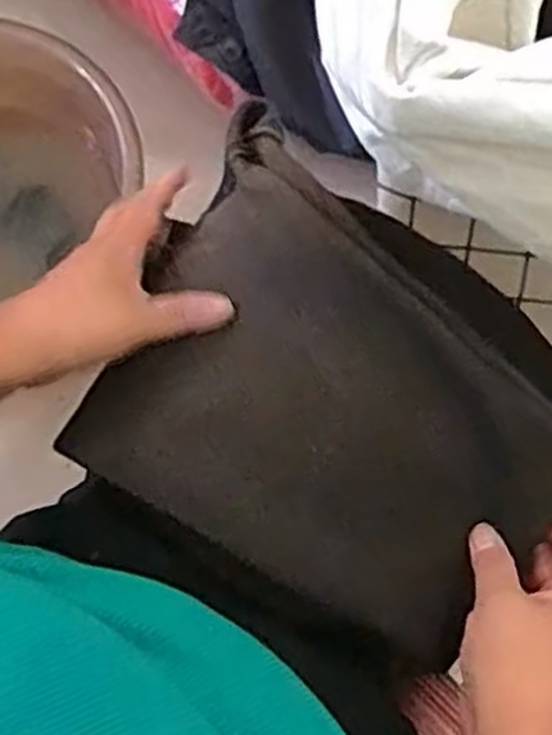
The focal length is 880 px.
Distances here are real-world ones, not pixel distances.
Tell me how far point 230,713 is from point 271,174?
0.298m

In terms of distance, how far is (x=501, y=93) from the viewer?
34.5cm

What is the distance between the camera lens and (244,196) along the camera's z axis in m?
0.521

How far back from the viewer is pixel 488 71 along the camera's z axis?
348 millimetres

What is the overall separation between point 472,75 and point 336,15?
0.551ft

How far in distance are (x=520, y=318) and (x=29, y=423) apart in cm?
40.7

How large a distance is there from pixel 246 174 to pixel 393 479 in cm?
19.6

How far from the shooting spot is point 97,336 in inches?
19.27

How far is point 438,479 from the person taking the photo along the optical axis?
18.50 inches

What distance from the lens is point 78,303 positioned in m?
0.489

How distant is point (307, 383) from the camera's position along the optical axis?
0.473 m

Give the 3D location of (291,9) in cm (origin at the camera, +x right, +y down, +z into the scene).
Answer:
(1.3, -27.2, 68.5)

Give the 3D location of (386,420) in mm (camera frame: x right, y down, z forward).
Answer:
(58, 28, 458)

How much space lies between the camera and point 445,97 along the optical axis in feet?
1.140

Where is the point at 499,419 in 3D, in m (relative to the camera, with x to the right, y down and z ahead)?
(0.118, 0.027, 0.456)

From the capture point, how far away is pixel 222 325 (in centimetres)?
49.8
